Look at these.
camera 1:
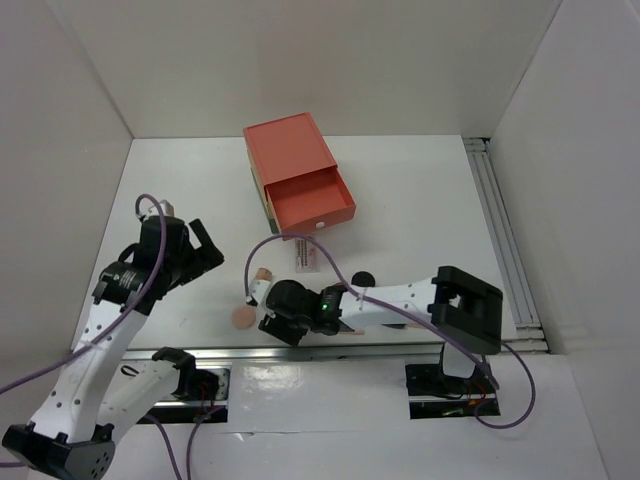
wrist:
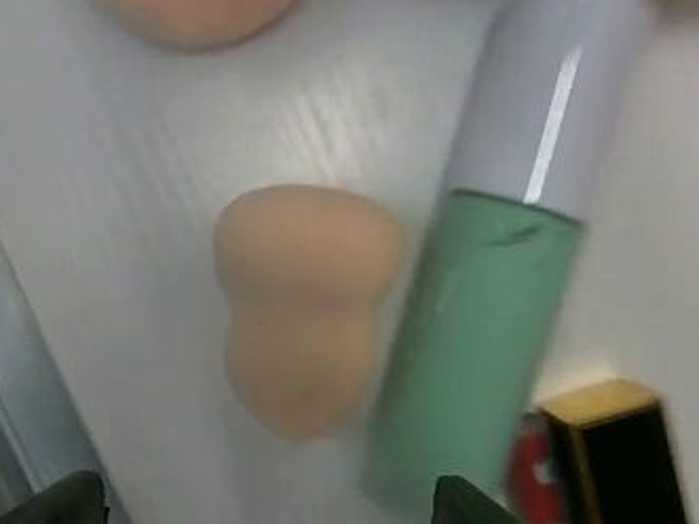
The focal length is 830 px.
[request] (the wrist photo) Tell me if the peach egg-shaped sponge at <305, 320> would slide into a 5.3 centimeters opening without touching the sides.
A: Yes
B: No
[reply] A
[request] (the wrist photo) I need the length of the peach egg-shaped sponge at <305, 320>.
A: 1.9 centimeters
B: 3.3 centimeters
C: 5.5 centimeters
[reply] C
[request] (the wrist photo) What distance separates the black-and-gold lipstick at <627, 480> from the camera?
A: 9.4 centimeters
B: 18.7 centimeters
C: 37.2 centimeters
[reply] B
